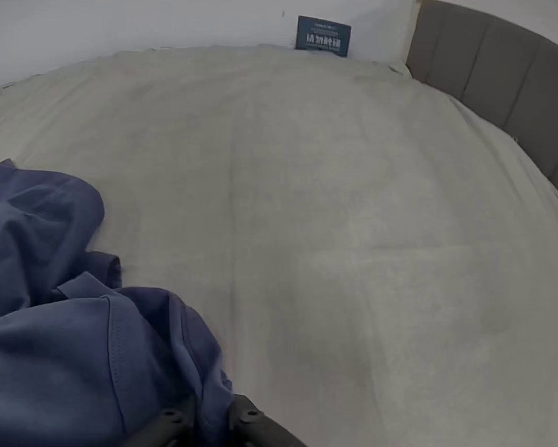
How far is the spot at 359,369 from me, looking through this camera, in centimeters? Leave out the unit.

11.9

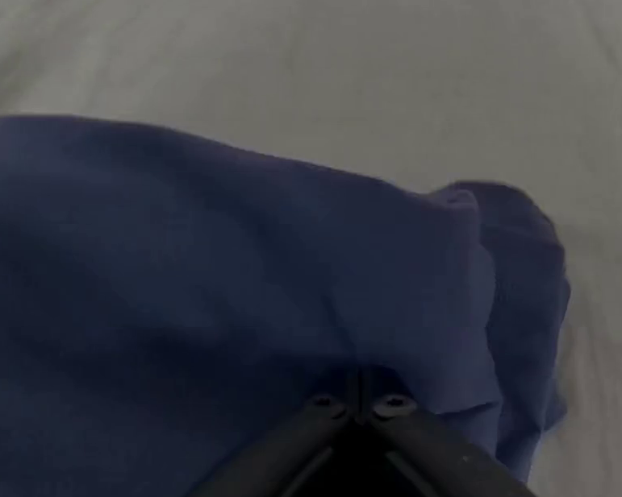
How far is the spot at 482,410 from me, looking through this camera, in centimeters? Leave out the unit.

12.1

